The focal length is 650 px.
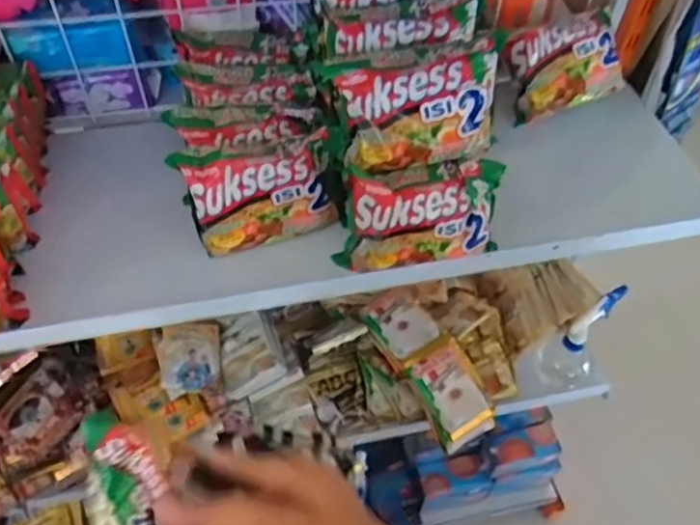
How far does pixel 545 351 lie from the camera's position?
3.233ft

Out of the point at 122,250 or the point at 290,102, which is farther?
the point at 122,250

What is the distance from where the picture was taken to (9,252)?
0.618 metres

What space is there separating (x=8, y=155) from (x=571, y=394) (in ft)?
2.693

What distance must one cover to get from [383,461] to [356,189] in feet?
2.559

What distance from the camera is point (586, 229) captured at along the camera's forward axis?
1052 millimetres

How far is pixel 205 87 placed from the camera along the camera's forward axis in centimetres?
67.0

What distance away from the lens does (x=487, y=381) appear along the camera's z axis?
3.193 feet

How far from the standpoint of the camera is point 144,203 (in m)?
0.956

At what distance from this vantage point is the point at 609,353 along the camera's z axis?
1.553m

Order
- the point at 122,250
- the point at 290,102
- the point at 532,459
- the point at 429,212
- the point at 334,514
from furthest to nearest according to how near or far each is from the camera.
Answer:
the point at 532,459
the point at 122,250
the point at 290,102
the point at 429,212
the point at 334,514

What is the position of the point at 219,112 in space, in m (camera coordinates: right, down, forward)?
(-0.131, -0.152, 0.653)

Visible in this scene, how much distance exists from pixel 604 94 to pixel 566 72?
0.057 meters

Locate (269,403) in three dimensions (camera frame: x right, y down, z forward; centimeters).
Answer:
(-11.5, 20.3, 93.5)

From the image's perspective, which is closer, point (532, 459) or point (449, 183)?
point (449, 183)

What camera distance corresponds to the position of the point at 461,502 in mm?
1207

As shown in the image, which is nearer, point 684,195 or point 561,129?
point 684,195

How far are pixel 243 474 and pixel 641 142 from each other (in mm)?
773

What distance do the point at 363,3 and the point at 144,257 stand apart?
544 millimetres

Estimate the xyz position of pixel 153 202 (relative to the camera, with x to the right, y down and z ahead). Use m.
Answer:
(-0.290, -0.089, 0.957)

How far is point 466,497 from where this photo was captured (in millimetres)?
1200

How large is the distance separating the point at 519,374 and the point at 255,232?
554 millimetres

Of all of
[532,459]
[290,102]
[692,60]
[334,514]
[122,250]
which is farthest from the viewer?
[532,459]
